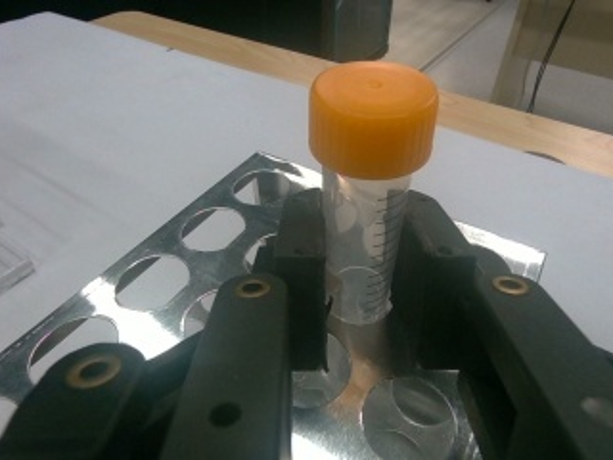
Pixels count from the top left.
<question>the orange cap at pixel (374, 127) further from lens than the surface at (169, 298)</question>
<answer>No.</answer>
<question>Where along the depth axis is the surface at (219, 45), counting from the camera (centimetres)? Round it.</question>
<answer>It's about 47 cm away.</answer>
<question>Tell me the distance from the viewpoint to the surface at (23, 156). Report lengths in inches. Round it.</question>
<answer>Approximately 11 in.</answer>
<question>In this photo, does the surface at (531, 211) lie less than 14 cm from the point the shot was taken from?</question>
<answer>No.</answer>
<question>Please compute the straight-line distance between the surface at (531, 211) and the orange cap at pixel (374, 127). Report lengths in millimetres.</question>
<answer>That's roughly 217 mm.</answer>
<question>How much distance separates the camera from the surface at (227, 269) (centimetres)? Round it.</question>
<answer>Maybe 11 cm.</answer>
